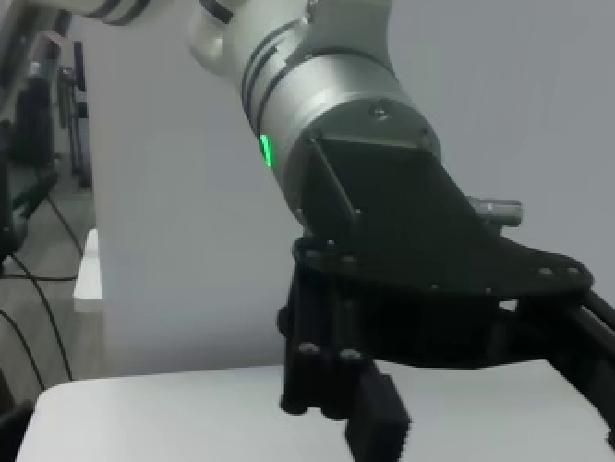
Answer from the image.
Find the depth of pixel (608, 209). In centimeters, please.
85.6
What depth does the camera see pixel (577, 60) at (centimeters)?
82.9
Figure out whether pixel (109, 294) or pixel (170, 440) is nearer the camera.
pixel (170, 440)
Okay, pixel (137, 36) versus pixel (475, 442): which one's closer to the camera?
pixel (475, 442)
